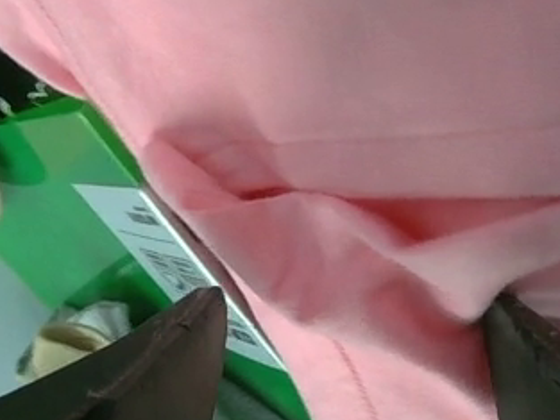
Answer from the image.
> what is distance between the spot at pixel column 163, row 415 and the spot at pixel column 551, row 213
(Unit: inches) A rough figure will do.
3 inches.
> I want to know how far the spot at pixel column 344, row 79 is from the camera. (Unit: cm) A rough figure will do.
12 centimetres.
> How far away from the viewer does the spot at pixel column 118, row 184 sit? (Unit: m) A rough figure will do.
0.19 metres.
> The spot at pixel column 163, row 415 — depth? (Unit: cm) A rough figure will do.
11 centimetres.
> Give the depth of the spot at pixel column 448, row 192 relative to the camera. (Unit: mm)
120 millimetres.
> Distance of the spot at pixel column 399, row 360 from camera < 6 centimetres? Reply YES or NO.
NO.
